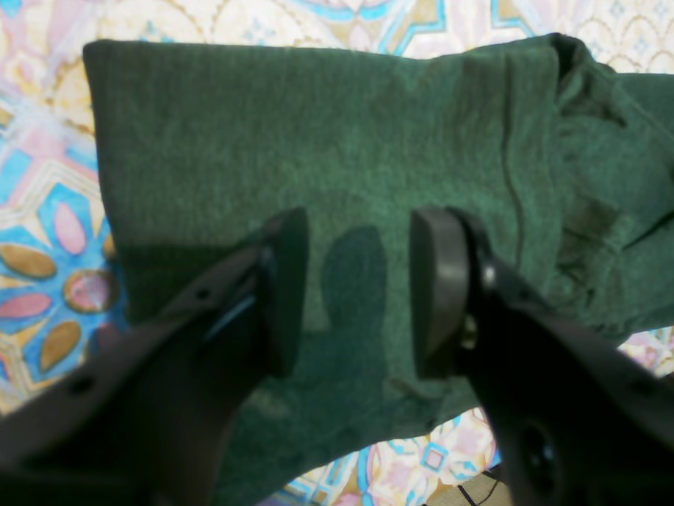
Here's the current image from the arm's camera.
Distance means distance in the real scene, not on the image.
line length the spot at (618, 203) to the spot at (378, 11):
6.4 inches
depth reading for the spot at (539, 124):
7.0 inches
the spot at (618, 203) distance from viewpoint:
8.3 inches
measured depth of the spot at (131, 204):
5.9 inches
